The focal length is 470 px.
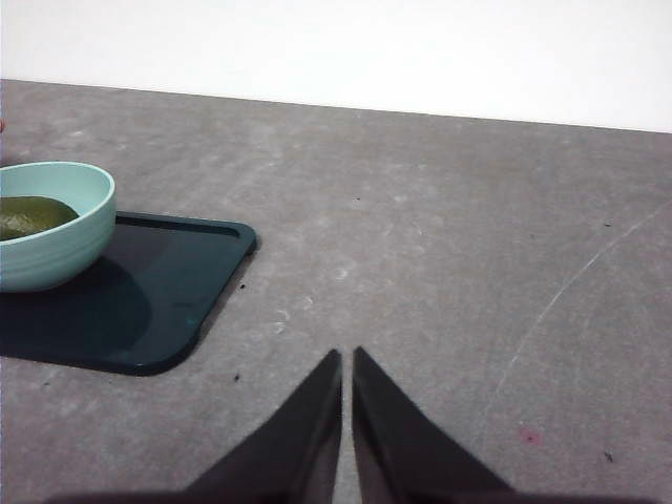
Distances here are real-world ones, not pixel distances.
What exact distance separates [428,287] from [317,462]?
0.880ft

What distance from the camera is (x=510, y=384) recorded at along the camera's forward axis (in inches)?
10.59

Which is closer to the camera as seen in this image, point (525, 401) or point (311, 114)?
point (525, 401)

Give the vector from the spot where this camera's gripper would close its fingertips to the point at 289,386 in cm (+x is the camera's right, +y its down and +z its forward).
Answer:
(-3.2, 4.6, 14.1)

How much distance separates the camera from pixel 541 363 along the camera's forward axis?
283mm

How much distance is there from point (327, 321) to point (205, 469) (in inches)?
4.59

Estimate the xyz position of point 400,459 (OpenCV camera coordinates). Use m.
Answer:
(0.009, 0.032, 0.074)

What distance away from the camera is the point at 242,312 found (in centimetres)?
31.6

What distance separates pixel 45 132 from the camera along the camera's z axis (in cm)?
58.4

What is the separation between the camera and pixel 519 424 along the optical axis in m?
0.247

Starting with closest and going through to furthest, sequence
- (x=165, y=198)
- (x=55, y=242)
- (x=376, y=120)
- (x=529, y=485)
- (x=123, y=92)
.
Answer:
(x=529, y=485)
(x=55, y=242)
(x=165, y=198)
(x=376, y=120)
(x=123, y=92)

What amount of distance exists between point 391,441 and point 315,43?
2.181 feet

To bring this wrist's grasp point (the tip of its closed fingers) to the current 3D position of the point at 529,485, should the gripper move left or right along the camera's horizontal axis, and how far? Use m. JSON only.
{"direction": "right", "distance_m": 0.084}

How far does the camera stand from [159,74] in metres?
0.725

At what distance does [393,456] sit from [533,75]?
0.662 metres

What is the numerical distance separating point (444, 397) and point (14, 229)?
0.285 metres

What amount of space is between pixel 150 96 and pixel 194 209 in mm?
387

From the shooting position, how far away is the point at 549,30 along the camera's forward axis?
1.969 feet

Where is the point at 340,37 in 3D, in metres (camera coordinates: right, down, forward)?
(-0.005, -0.292, 0.649)

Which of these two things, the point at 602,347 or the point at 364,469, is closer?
the point at 364,469

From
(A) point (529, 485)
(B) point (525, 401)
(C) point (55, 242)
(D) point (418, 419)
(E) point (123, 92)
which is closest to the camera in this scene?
(D) point (418, 419)

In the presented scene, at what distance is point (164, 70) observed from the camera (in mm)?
721

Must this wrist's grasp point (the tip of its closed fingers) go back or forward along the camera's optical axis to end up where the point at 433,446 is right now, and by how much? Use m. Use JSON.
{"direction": "back", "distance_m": 0.046}

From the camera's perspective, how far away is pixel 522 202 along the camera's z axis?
0.460 meters

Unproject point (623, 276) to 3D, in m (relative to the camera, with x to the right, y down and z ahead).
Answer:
(0.211, 0.020, 0.360)

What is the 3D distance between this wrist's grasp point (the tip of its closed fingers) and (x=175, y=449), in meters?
0.151

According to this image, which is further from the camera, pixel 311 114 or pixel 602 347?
pixel 311 114
